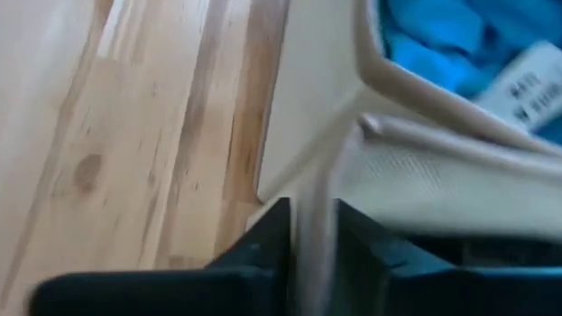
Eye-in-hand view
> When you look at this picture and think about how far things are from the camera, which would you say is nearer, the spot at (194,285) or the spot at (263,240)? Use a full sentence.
Of the spot at (194,285) and the spot at (263,240), the camera is closer to the spot at (194,285).
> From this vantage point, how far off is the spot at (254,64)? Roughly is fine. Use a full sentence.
From the lens, the spot at (254,64) is about 28cm away.
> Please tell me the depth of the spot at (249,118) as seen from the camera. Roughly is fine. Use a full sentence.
The z-distance from the camera to the spot at (249,118) is 27cm.
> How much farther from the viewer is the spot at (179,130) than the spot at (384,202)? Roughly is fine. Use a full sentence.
The camera's distance to the spot at (179,130) is greater than its distance to the spot at (384,202) by 14cm.
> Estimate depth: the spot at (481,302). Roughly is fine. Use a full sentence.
The spot at (481,302) sits 4cm from the camera.
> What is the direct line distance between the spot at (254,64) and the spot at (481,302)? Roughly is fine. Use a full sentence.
distance from the spot at (254,64) to the spot at (481,302) is roughly 27cm
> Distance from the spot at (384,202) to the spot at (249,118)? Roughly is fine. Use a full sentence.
Between the spot at (249,118) and the spot at (384,202), the distance is 18cm.
